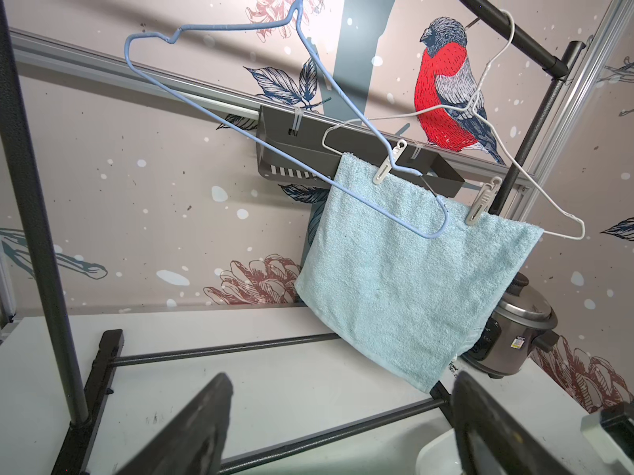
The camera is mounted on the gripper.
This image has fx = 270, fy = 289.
Of the surface at (x=23, y=59) and the surface at (x=400, y=72), which sits deeper in the scene? -> the surface at (x=400, y=72)
Depth to the surface at (x=295, y=266), please. -> 0.692 m
Need depth of the surface at (x=615, y=339) from the camera. -> 0.562 m
Calculate the distance from the surface at (x=324, y=37) to the surface at (x=295, y=266). -> 0.470 m
Can you estimate how far the surface at (x=400, y=72) is from the surface at (x=484, y=351)? -> 0.606 m
I want to know how far the surface at (x=484, y=351) is from the camera. -> 0.575 m
i need the depth for the surface at (x=150, y=200) -> 0.535 m
Let me know the depth of the surface at (x=324, y=37). -> 0.493 m
